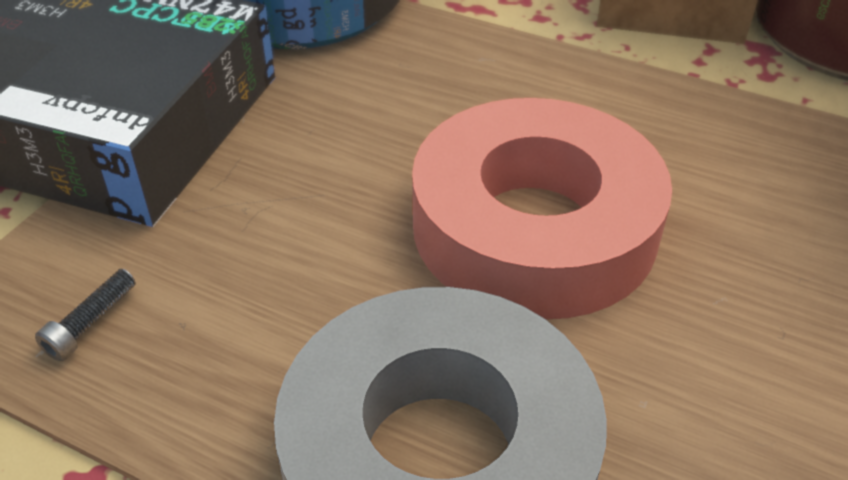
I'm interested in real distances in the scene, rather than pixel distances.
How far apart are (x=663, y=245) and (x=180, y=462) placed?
0.14 meters

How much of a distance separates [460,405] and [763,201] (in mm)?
113

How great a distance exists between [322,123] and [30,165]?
0.282ft

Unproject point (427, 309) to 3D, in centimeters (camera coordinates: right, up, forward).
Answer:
(0.1, -1.6, 20.3)

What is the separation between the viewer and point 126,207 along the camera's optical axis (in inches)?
9.68

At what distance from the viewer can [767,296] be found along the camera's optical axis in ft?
0.76

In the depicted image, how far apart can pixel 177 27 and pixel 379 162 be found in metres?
0.07

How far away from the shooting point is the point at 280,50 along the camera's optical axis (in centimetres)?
31.2

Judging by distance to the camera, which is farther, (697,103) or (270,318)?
(697,103)

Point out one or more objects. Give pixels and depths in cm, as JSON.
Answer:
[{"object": "bolt", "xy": [82, 316], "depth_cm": 21.7}]

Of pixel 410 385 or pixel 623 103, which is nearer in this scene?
pixel 410 385

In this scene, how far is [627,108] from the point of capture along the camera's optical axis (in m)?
0.29

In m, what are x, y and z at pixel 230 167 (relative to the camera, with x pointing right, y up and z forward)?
(-0.058, 0.022, 0.267)

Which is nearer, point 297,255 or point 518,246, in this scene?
point 518,246

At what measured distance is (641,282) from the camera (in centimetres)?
23.3

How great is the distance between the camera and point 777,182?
0.26m

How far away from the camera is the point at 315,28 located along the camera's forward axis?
30.1cm

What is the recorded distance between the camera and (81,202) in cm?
25.1
